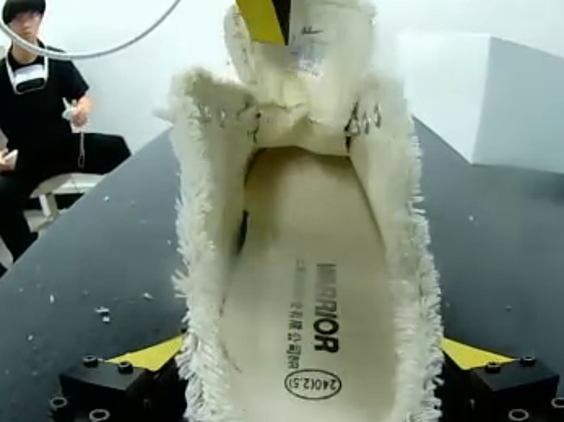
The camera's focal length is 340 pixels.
If I'm looking through this camera, how far away is the insole at column 311, row 317? Approx. 0.117 metres.
If I'm looking through this camera, how far away is pixel column 506, row 172? Approx. 0.309 metres.
If I'm looking through this camera, how far away is pixel column 465, row 86? Approx. 0.329 metres.
If I'm looking through this camera, how far away is pixel column 555, row 179? Approx. 0.298 metres.
If I'm looking through this camera, how far away is pixel column 337, row 23? Approx. 0.157 metres.
If I'm looking through this camera, how far away is pixel column 558, row 120? Approx. 0.289 metres.
